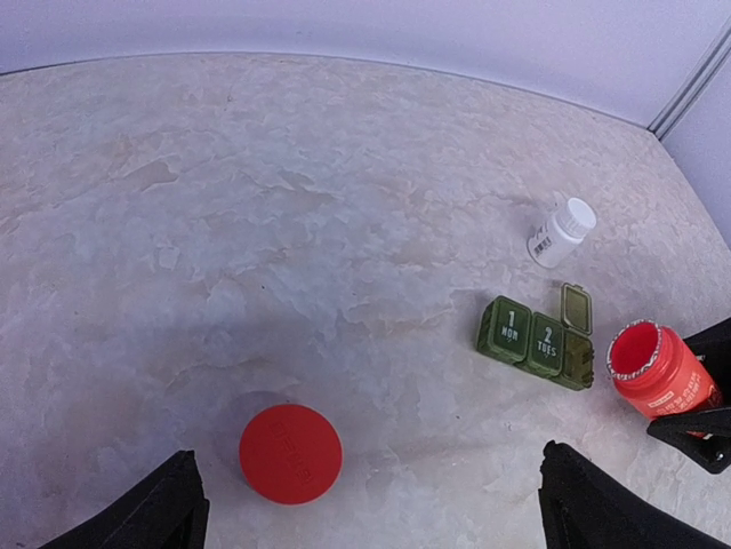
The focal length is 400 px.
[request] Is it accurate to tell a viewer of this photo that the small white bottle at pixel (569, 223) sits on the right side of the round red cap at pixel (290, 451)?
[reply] Yes
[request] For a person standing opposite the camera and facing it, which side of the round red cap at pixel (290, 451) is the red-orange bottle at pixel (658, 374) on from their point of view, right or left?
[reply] Left
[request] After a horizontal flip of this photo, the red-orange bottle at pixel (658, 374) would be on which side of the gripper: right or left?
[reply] Left
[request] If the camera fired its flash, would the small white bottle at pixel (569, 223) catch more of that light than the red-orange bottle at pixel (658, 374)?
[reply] No
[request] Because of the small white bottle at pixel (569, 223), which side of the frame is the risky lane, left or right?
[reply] Right
